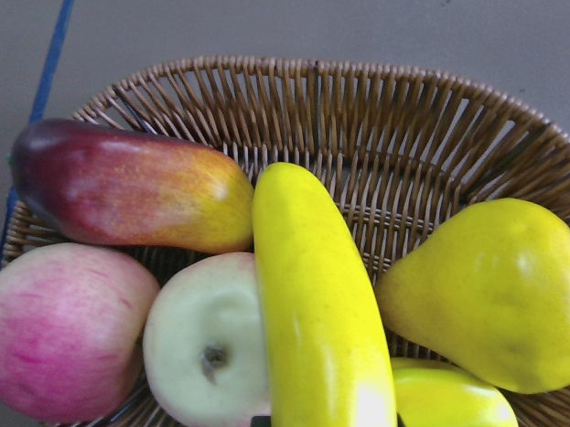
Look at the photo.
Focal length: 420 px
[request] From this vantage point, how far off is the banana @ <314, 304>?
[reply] It's about 0.122 m away.
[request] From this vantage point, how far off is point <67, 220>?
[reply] It's about 0.177 m away.
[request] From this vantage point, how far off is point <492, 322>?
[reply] It's about 0.150 m away.
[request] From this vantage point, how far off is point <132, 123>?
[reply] It's about 0.245 m away.
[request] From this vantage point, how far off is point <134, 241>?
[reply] It's about 0.184 m away.
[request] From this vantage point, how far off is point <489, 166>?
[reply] It's about 0.225 m away.
